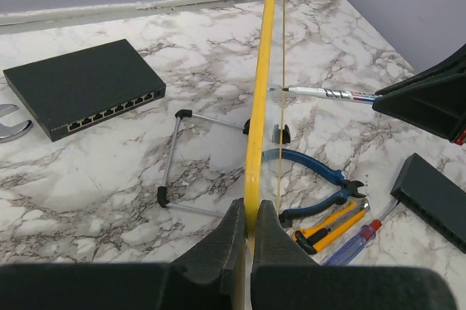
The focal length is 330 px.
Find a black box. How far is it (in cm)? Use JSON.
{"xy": [72, 91], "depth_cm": 40.0}
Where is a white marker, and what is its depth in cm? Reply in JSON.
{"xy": [331, 94], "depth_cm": 32.6}
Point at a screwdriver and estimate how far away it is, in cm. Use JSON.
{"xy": [352, 248], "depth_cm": 44.2}
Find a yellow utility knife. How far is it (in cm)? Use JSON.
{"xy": [319, 237], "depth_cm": 42.5}
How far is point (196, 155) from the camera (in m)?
0.442
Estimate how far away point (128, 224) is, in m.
0.365
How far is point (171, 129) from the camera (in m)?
0.449
